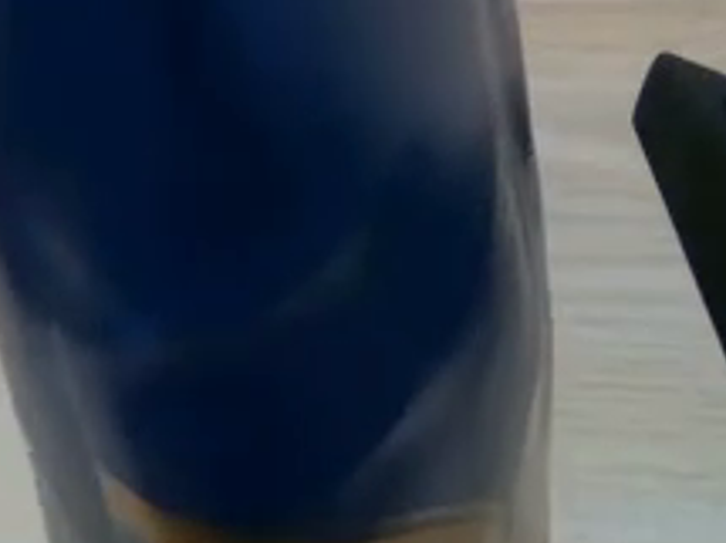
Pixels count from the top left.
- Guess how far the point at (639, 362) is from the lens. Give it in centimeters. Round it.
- The depth is 21 cm.
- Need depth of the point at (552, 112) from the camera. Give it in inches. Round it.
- It's about 10 in away.
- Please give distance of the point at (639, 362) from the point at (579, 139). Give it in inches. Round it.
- I get 2 in.
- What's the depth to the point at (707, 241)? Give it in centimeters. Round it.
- That's 11 cm.
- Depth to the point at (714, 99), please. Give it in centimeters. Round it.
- Close to 12 cm.
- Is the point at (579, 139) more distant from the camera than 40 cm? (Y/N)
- N.
